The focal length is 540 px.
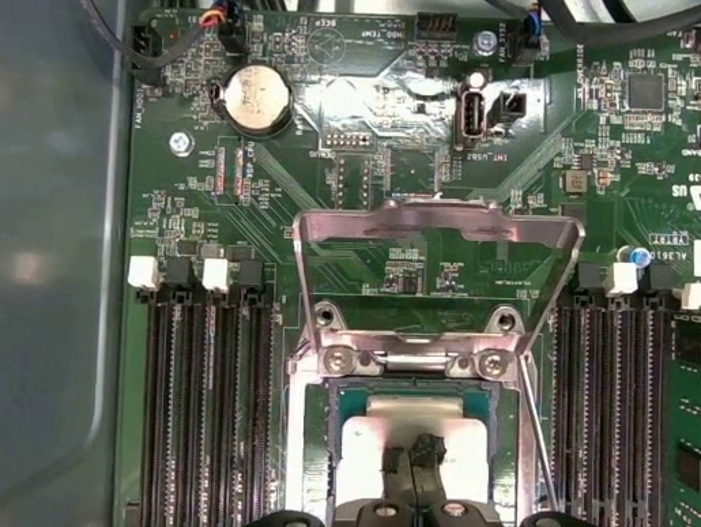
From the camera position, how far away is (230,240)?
0.170m

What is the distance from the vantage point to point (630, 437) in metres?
0.161

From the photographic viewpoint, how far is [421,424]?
0.159 metres

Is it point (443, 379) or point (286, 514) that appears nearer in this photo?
point (286, 514)

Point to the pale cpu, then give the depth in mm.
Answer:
(365, 439), 159 mm

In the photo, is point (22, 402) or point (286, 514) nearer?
point (286, 514)

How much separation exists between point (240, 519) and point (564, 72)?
17.2 centimetres

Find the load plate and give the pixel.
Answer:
[437,234]

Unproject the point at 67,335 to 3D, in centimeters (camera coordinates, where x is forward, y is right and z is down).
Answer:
(14.6, -7.4, 1.9)

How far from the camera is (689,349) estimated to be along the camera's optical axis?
0.148m

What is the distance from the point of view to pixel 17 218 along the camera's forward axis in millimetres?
123

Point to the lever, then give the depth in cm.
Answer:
(532, 418), 16.3 cm

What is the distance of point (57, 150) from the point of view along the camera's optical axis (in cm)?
13.7

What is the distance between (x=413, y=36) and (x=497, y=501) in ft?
0.485

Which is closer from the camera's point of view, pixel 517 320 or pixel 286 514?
pixel 286 514

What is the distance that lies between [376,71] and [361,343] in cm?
8.5

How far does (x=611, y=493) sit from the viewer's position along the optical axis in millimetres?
161

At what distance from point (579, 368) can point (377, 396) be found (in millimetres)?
62

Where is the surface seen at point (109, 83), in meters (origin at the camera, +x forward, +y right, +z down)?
(0.161, -0.071, -0.053)

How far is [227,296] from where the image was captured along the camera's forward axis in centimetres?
16.5
